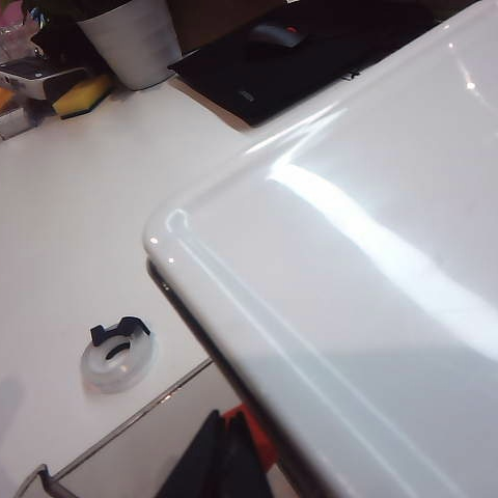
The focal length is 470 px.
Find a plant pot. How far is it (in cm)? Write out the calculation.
Position in the image: (134, 36)
Opposite edges: (104, 58), (173, 29)
Size in pixels = √((173 − 104)² + (58 − 29)²) = 75 px
True size ≈ 13.1 cm
Distance from the camera = focal length × true size ÷ size in pixels = 470 × 13.1 ÷ 75 = 82.1 cm
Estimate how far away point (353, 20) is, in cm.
66.3
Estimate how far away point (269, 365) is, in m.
0.087
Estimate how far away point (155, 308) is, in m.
0.370
